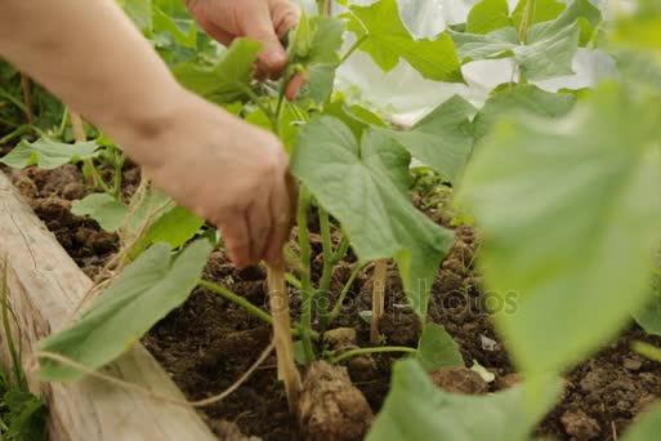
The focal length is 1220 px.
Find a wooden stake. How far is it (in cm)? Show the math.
Pixel: (282, 333)
Endpoints: (273, 264), (294, 410)
Size in the image = √((294 - 273)² + (410 - 264)²) = 148 px
Actual size ≈ 12.3 cm
Depth = focal length × actual size / size in the image = 1220 × 12.3 / 148 = 101.4 cm
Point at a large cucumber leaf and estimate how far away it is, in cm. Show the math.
Pixel: (571, 225)
Endpoints: (540, 372), (602, 88)
Size in the image = √((602 - 540)² + (372 - 88)²) = 291 px
Actual size ≈ 15.7 cm
Depth = focal length × actual size / size in the image = 1220 × 15.7 / 291 = 65.8 cm
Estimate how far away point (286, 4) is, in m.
1.20
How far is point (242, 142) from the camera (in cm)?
88.2
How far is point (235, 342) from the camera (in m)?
1.19
